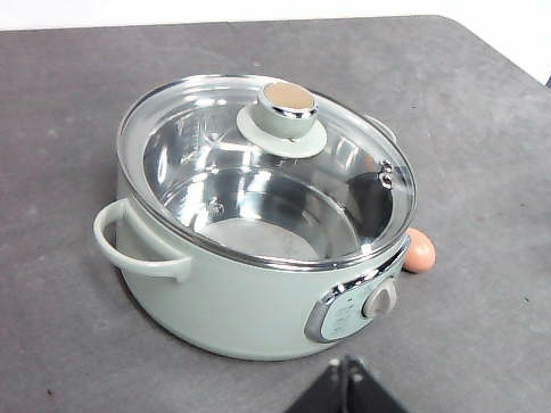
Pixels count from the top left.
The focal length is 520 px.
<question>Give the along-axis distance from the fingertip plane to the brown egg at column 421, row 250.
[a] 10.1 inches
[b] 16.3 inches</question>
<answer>b</answer>
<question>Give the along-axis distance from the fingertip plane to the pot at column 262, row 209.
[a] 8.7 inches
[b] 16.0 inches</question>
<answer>b</answer>
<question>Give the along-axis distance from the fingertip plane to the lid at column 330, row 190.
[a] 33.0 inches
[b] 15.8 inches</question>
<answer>b</answer>
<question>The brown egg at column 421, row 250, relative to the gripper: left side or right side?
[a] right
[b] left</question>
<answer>a</answer>
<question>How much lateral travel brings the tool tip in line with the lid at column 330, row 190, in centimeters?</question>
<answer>left by 1.5 centimeters</answer>
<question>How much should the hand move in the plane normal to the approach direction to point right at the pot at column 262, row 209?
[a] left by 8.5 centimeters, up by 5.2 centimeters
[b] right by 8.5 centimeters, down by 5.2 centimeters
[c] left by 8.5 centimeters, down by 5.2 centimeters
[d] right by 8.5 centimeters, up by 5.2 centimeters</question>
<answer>c</answer>
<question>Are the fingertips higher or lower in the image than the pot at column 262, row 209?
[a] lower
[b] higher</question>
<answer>a</answer>
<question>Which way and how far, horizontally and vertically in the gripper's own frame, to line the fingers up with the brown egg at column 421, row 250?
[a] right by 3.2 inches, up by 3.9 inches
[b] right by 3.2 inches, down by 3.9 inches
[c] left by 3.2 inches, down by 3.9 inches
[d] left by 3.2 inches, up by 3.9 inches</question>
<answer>b</answer>
